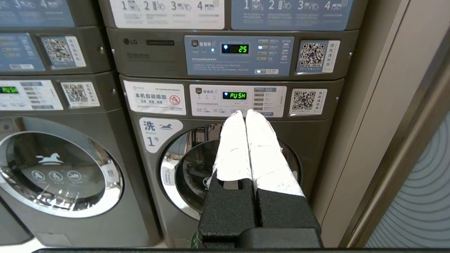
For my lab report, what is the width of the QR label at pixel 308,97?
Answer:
My estimate is 10.4 cm.
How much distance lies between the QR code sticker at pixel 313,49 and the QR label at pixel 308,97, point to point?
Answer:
About 14.3 cm.
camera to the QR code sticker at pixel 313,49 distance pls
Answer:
Looks like 60.5 cm.
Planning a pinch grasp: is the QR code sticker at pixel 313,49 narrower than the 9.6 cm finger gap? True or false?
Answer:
True.
